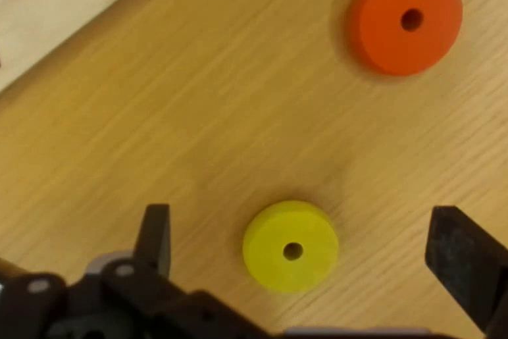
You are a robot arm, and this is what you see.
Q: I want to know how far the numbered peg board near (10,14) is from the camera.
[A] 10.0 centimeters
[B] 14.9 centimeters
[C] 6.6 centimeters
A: B
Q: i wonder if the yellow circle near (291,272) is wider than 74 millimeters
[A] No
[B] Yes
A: A
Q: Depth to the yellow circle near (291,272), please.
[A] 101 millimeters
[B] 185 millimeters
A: B
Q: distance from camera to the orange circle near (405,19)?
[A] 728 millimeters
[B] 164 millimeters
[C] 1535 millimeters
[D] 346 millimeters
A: B
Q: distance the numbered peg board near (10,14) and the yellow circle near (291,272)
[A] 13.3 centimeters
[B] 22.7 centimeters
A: A
